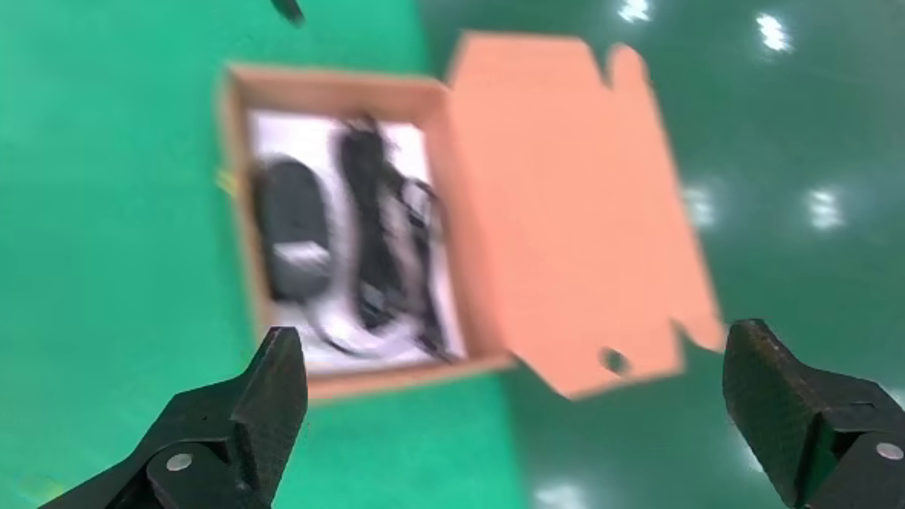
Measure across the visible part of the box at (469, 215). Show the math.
Actual span: about 25.9 cm
Endpoints: (450, 70), (491, 370)
Span in the image = sqrt((491 - 450)^2 + (370 - 70)^2) = 303 px
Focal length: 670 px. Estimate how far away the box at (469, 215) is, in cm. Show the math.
Depth = focal length * actual span / span in the image = 670 * 25.9 / 303 = 57.3 cm
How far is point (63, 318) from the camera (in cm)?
42.4
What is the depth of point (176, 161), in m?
0.492
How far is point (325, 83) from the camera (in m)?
0.512
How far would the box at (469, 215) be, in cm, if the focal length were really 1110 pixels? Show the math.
Depth = focal length * actual span / span in the image = 1110 * 25.9 / 303 = 94.9 cm
